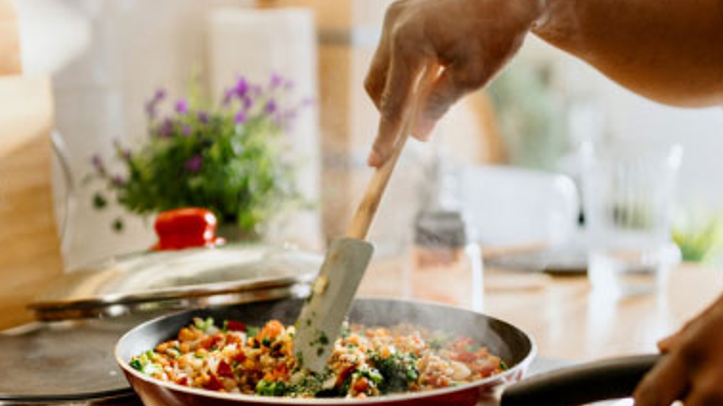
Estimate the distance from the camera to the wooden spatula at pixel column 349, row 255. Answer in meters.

1.12 meters

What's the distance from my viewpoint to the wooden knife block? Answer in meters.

1.81 meters

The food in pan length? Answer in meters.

0.23 meters

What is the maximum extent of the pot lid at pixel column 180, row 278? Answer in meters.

0.21 meters

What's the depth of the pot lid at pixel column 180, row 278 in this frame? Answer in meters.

1.29 meters

